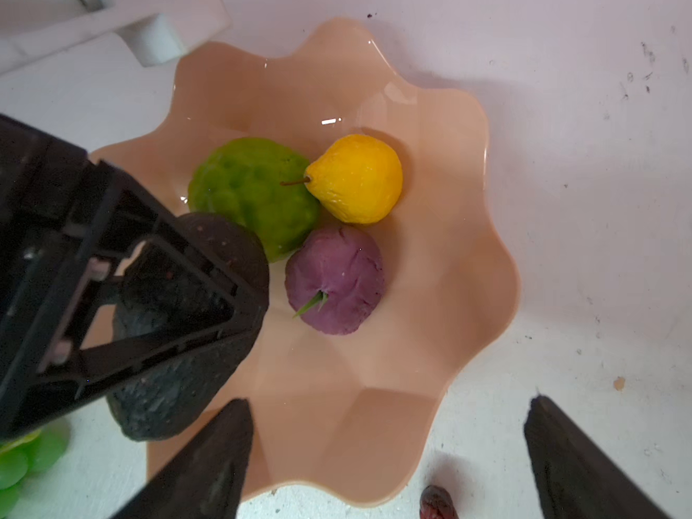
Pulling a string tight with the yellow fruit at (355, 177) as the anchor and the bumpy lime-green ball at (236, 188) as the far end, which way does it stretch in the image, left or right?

left

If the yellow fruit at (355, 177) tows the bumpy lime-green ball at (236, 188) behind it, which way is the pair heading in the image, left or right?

right

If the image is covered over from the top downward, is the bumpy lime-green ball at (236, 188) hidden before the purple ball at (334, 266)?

yes

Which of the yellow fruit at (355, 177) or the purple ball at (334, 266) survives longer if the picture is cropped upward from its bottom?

the yellow fruit

